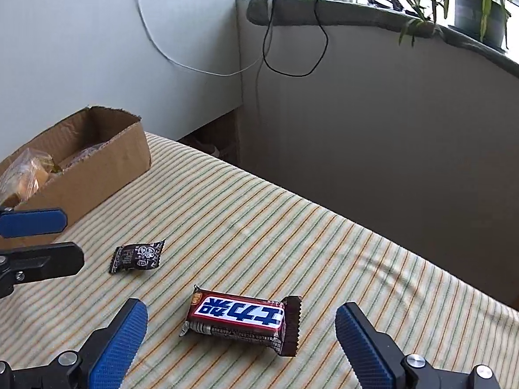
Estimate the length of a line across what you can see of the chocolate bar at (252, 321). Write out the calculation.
Real size: about 7.0 cm
Edges: (186, 316), (298, 326)
Size in pixels = sqrt((298 - 186)^2 + (326 - 316)^2) = 112 px
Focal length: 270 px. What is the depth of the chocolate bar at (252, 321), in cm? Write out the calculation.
Distance from the camera = focal length * real size / size in pixels = 270 * 7.0 / 112 = 16.9 cm
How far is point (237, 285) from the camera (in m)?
0.198
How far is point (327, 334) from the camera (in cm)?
16.7
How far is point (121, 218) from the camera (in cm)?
25.2
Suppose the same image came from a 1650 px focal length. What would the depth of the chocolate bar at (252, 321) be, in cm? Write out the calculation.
Distance from the camera = focal length * real size / size in pixels = 1650 * 7.0 / 112 = 103.1 cm
